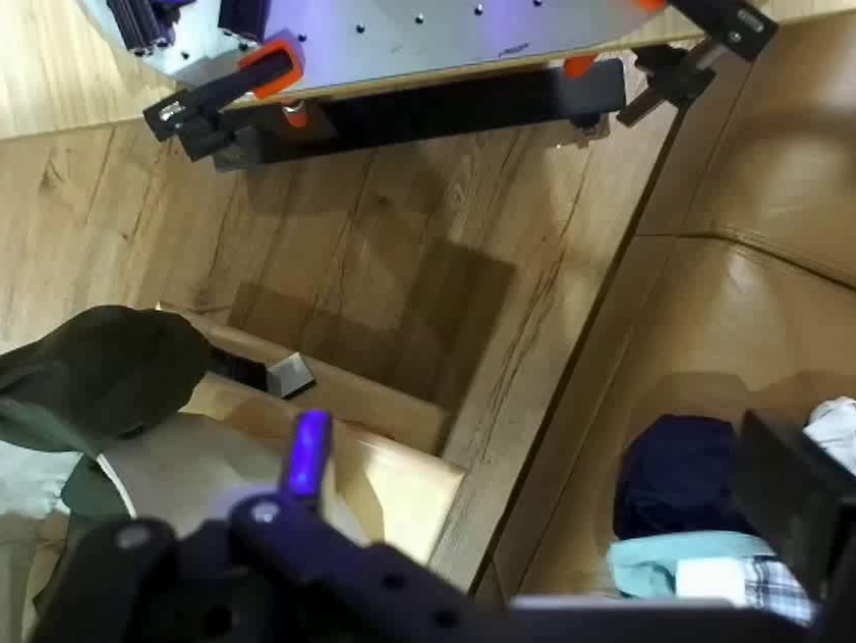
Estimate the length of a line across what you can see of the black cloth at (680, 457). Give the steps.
Real span ≈ 12.9 cm
Opposite edges: (678, 416), (684, 531)
Span in the image = √((684 - 678)² + (531 - 416)²) = 115 px
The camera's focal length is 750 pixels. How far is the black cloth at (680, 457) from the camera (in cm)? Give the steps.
Distance from the camera = focal length · real span / span in the image = 750 · 12.9 / 115 = 84.1 cm
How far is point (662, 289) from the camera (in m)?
0.96
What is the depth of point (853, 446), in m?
0.83
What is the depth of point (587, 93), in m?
1.21
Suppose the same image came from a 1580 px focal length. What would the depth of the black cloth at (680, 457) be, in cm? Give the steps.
Distance from the camera = focal length · real span / span in the image = 1580 · 12.9 / 115 = 177.2 cm
